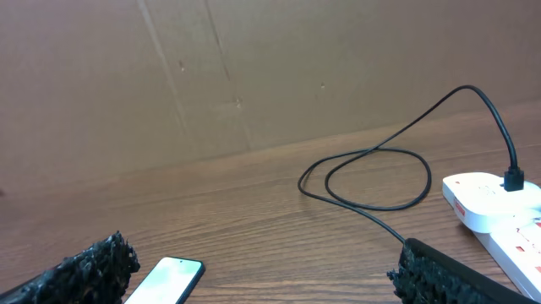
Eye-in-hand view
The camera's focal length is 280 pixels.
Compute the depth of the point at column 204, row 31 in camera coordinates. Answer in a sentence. The estimated depth of the point at column 204, row 31 from the camera is 55.9 cm.
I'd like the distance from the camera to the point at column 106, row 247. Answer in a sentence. The distance between the lens and the point at column 106, row 247 is 8.1 cm.
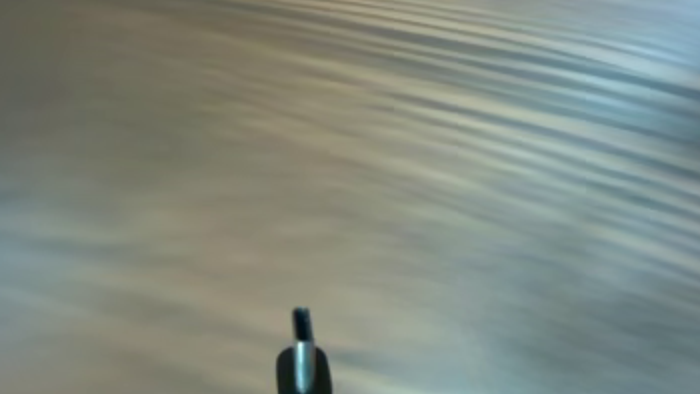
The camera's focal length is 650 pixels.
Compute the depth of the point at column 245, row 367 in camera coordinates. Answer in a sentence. The estimated depth of the point at column 245, row 367 from the camera is 21.4 cm.
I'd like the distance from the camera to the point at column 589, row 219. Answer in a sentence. The distance between the lens and the point at column 589, row 219 is 15.6 cm.
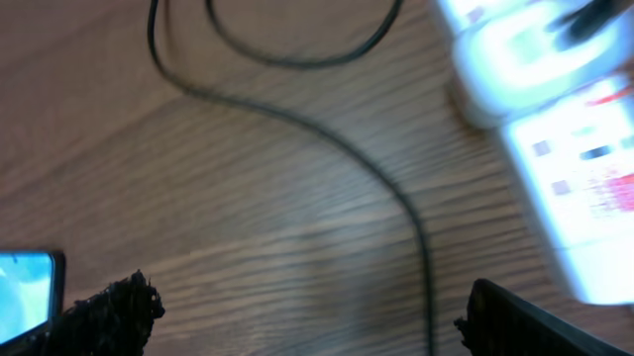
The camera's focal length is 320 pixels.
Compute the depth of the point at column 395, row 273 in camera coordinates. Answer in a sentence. The estimated depth of the point at column 395, row 273 from the camera is 20.0 cm.
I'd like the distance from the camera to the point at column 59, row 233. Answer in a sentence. The distance between the lens and the point at column 59, row 233 is 26.0 cm.
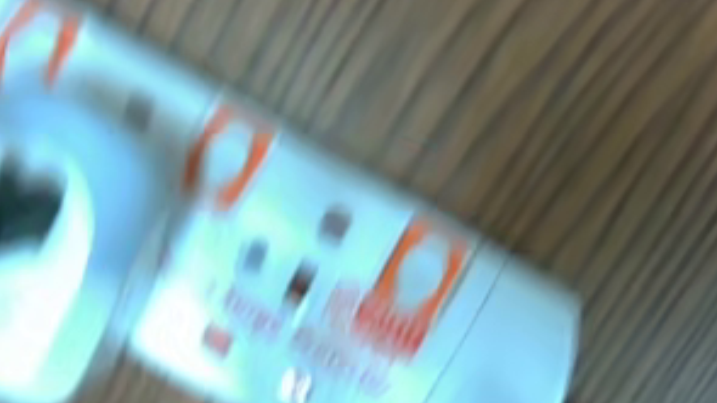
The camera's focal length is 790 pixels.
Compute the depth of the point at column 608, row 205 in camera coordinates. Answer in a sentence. The estimated depth of the point at column 608, row 205 from the camera is 20.6 cm.
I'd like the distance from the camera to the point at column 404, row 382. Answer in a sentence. The distance between the lens and the point at column 404, row 382 is 18.6 cm.
